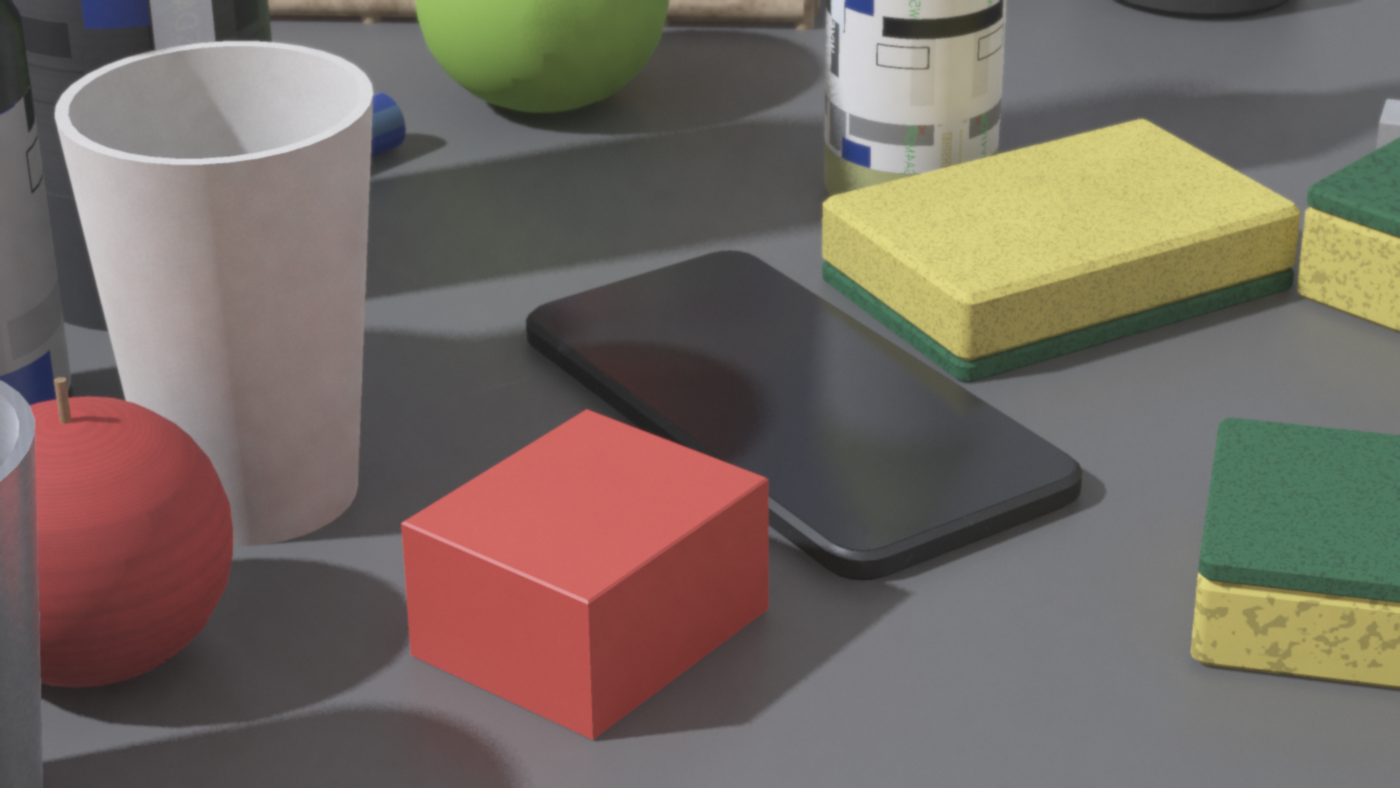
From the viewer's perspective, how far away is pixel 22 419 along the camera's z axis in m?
0.52

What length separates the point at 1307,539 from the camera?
60.7 cm

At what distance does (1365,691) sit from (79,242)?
36.5cm

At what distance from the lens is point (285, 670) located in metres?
0.62

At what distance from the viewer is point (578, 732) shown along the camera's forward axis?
594 mm

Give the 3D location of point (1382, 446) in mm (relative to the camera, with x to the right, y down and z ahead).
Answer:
(160, 12, 643)

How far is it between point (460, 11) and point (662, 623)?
1.025 ft

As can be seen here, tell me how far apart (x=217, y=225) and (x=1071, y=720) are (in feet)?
0.72

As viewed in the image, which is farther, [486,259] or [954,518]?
[486,259]

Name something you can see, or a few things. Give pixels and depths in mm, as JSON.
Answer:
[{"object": "cup", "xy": [235, 259], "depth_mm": 618}, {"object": "block", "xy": [587, 570], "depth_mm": 586}]

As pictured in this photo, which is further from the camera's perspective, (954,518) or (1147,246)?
(1147,246)

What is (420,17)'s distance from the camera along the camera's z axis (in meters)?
0.88

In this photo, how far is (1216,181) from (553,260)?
0.19 m

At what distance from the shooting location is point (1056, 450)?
26.91 inches

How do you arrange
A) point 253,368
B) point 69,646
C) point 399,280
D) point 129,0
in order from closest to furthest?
point 69,646 → point 253,368 → point 129,0 → point 399,280

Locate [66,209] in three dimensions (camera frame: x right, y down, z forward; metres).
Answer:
(-0.173, -0.050, 0.747)

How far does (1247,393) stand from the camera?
0.72 m

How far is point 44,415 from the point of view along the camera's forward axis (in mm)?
597
